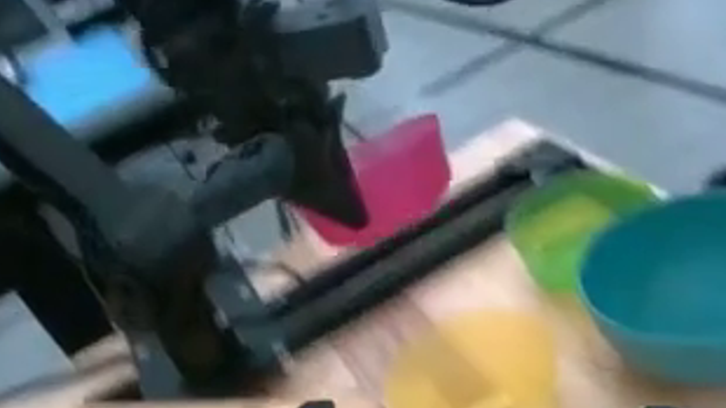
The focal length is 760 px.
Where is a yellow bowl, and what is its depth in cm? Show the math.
Location: (471, 383)
Endpoints: (385, 391), (556, 391)
Apparent size = 556 - 385 = 171 px
Actual size ≈ 12.8 cm
Depth = focal length * actual size / apparent size = 760 * 12.8 / 171 = 56.9 cm
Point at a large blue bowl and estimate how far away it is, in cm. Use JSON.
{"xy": [701, 275], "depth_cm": 54.7}
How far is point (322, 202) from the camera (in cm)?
45.1
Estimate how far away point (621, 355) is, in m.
0.50
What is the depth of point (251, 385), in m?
0.65
